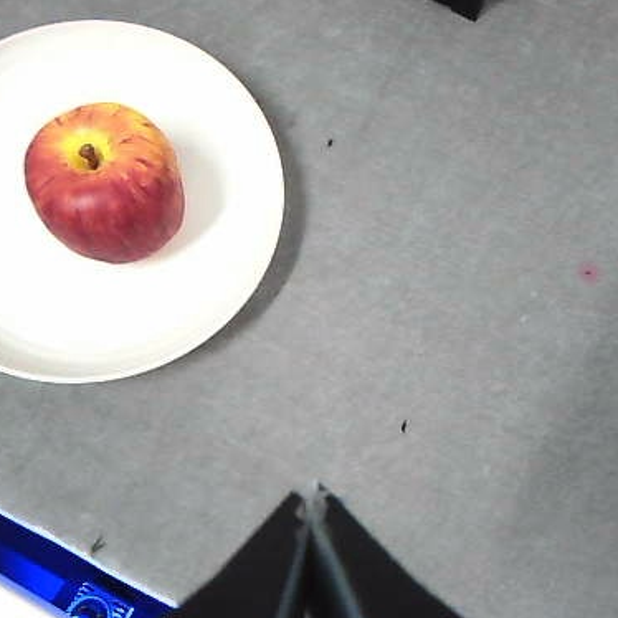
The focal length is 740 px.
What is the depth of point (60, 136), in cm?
34.2
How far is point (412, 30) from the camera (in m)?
0.435
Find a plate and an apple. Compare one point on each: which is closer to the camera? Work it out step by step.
Plate: at (35, 309), depth ≈ 38.3 cm
Apple: at (104, 192), depth ≈ 33.5 cm
Depths: 33.5 < 38.3
Closer: apple
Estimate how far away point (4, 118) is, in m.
0.403
